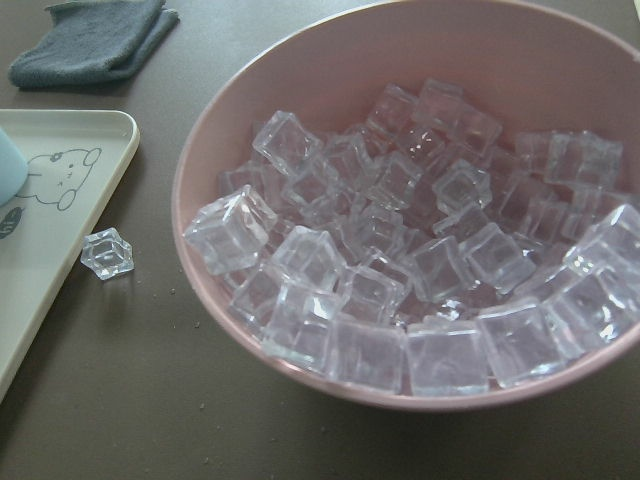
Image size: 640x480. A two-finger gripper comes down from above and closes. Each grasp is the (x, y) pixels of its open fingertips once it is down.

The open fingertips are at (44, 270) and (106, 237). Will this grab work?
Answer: No

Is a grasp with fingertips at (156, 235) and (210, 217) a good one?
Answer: No

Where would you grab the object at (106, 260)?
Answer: [[78, 272], [145, 246]]

